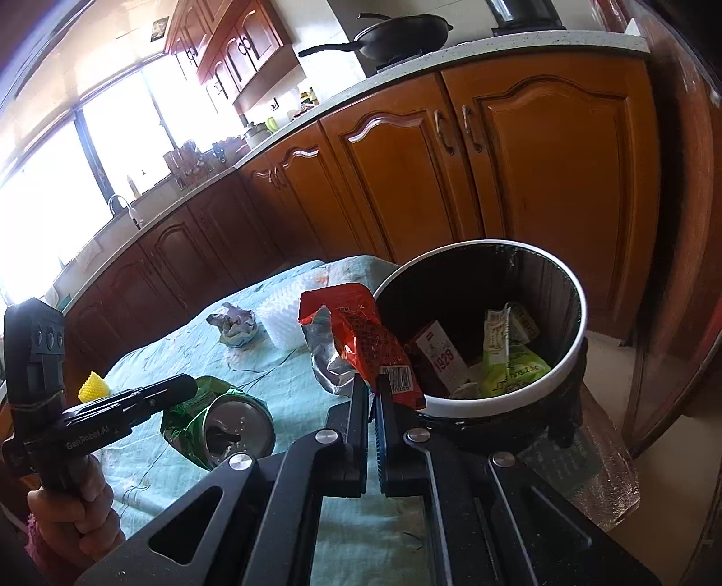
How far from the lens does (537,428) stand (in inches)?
6.97

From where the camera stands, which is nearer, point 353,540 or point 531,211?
point 353,540

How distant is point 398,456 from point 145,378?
22.89 inches

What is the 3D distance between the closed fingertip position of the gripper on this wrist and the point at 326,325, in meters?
0.037

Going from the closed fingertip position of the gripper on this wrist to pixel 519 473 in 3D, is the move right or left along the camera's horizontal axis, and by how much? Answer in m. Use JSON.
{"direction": "right", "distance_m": 0.042}

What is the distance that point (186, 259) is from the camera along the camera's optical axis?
1.316m

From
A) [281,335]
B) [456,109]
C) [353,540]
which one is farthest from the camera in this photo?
[456,109]

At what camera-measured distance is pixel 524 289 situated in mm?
277

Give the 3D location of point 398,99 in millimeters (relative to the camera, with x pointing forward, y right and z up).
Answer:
(533, 78, 511)

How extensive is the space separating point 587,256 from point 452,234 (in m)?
0.387

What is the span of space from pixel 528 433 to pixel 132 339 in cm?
175.6

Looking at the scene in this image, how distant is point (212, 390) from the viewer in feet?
0.539

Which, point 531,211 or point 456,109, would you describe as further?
point 531,211

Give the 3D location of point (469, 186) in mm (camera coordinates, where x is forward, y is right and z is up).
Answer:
(603, 252, 300)

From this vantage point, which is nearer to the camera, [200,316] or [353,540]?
[353,540]

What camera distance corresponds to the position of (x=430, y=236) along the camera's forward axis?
81.4 cm

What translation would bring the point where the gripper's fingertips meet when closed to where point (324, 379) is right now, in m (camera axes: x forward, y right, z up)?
(0.006, -0.022, 0.001)

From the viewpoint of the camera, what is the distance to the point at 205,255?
54.45 inches

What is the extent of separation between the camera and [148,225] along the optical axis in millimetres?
1119

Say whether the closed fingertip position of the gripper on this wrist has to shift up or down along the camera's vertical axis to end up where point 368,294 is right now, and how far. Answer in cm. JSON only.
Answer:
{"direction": "up", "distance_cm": 4.5}

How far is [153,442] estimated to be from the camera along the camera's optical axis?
0.875 feet

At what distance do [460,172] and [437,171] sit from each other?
69mm

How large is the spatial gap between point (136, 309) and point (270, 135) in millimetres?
1302

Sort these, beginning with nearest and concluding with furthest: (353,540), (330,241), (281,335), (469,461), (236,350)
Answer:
(469,461) → (353,540) → (281,335) → (236,350) → (330,241)

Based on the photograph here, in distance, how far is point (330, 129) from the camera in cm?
74.5

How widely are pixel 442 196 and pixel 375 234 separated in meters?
0.350

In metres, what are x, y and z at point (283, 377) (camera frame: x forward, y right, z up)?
(0.277, -0.088, -0.072)
